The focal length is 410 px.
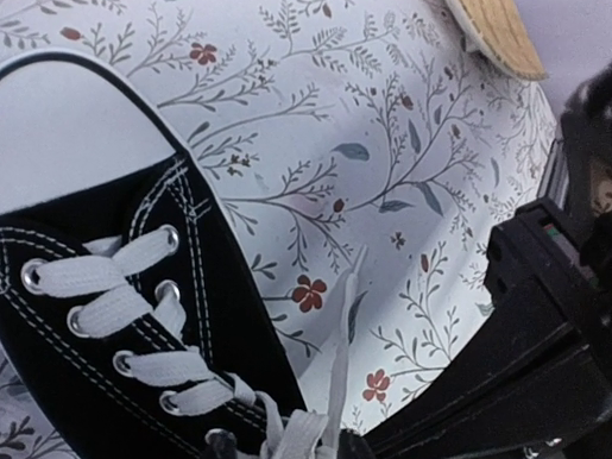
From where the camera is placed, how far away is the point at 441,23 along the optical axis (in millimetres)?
326

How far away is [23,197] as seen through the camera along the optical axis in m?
0.088

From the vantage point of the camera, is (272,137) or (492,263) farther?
(272,137)

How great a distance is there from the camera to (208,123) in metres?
0.170

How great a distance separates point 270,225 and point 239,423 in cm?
9.4

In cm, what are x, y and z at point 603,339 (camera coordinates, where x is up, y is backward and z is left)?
(-2.9, -8.9, -8.3)

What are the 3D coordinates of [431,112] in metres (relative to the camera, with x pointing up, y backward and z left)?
(0.085, -0.276, -0.091)

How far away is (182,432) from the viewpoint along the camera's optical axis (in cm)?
10.4

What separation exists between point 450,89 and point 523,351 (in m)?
0.259

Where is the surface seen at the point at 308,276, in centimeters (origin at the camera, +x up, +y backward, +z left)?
(-2.1, -18.4, -0.1)

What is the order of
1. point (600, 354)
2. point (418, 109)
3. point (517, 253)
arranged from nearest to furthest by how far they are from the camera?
1. point (600, 354)
2. point (517, 253)
3. point (418, 109)

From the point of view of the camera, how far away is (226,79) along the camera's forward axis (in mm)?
180

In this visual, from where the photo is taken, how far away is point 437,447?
0.313 ft

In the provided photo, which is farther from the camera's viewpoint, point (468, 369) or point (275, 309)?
point (275, 309)

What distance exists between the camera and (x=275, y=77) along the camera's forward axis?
0.197 metres

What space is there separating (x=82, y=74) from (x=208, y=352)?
0.097 meters

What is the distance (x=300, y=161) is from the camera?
0.640 feet

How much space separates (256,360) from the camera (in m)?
0.134

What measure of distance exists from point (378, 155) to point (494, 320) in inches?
5.58

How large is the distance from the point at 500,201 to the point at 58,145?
316mm

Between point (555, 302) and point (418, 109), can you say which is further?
point (418, 109)

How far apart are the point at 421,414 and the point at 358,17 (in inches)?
9.73

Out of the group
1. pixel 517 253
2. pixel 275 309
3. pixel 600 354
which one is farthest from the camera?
pixel 275 309
